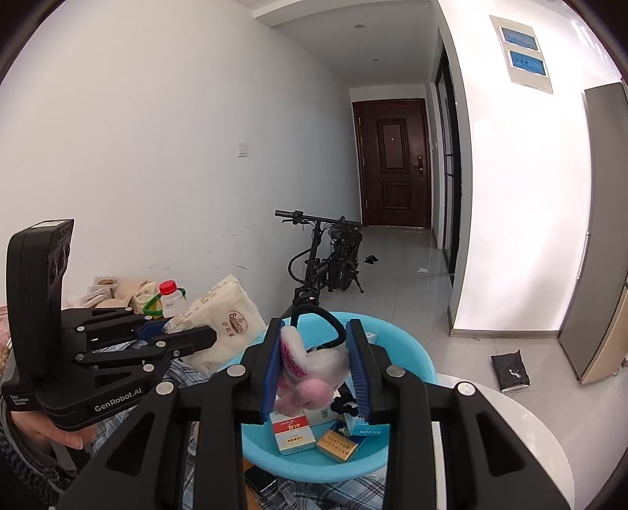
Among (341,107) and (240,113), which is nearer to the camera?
(240,113)

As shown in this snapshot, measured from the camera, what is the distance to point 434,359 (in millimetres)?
1270

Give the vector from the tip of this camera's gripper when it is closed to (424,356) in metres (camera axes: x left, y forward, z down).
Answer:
(-0.161, 0.173, 0.098)

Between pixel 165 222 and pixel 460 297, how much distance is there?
5.498 ft

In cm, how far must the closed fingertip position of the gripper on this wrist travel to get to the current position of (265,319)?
156.4

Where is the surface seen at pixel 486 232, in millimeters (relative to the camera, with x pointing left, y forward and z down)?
(-994, 1111, -173)

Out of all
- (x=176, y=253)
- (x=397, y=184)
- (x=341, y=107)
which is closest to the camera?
(x=176, y=253)

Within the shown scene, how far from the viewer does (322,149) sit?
92.33 inches

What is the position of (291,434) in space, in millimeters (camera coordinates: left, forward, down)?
(32, 289, 253)

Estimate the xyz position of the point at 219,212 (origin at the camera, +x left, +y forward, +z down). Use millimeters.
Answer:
(480, 1163, -264)

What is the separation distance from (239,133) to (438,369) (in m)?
1.806

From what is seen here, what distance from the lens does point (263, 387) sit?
0.068m

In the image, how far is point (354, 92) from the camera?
3241mm

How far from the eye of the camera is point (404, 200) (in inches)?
146.34

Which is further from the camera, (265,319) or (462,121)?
(265,319)

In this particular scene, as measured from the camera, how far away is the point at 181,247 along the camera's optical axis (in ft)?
3.143

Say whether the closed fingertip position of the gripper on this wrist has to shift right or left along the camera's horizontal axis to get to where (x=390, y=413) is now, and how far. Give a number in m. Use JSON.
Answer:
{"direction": "right", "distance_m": 0.022}

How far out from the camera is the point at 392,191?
147.31 inches

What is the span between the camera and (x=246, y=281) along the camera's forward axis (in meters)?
1.406

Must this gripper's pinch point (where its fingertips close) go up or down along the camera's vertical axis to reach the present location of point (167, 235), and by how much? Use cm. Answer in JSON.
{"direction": "up", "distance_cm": 15.3}

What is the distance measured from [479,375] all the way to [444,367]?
242 millimetres

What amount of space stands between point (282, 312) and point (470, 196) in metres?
1.543

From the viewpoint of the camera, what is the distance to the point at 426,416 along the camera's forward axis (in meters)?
0.050

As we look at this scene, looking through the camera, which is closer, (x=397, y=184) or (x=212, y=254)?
(x=212, y=254)

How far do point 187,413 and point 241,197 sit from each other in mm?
1367

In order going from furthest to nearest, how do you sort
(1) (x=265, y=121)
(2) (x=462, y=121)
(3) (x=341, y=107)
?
(3) (x=341, y=107) > (1) (x=265, y=121) > (2) (x=462, y=121)

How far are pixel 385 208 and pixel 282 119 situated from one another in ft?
9.021
